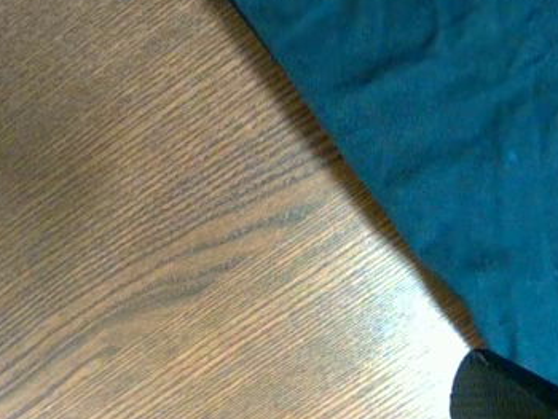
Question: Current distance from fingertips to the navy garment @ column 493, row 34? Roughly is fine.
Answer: Close to 6 in.

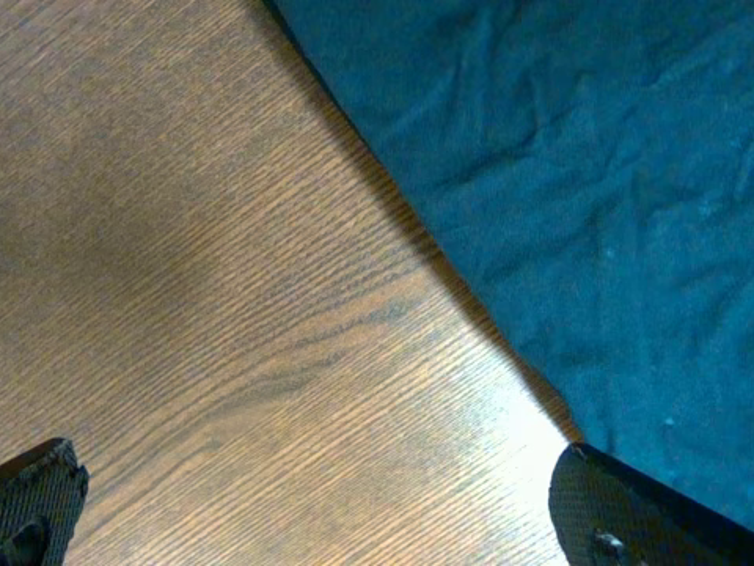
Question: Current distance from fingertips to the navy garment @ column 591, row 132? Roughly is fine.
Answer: Close to 6 in.

